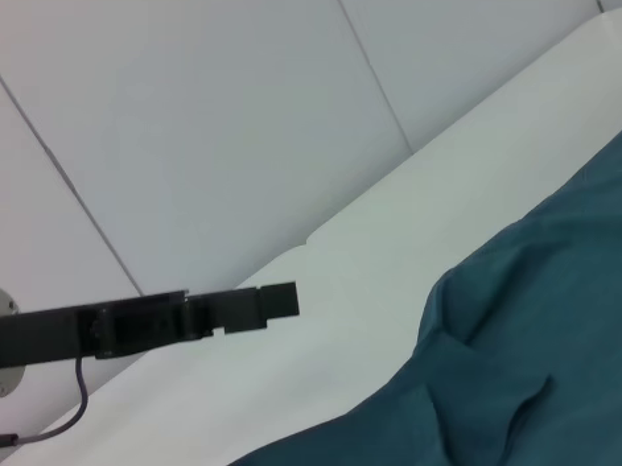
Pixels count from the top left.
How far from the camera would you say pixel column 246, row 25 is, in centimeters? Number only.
90.7
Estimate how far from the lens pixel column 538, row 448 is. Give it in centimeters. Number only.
39.6
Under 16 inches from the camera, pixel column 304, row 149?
no
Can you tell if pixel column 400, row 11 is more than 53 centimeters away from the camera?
yes
